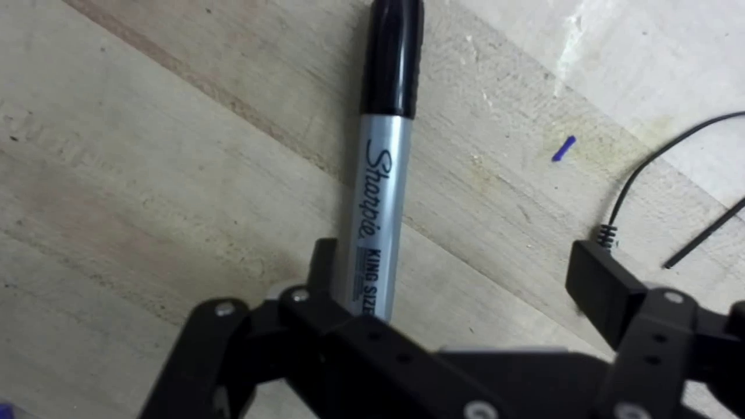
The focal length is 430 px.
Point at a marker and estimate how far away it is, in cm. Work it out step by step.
Location: (363, 287)
Edges: (358, 155), (407, 161)
Size in the image = √((407 - 358)² + (161 - 155)²) = 49 px
Actual size ≈ 1.9 cm
Depth = focal length · actual size / size in the image = 430 · 1.9 / 49 = 16.7 cm
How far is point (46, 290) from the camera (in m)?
0.177
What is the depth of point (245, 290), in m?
0.186
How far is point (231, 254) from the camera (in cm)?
18.3
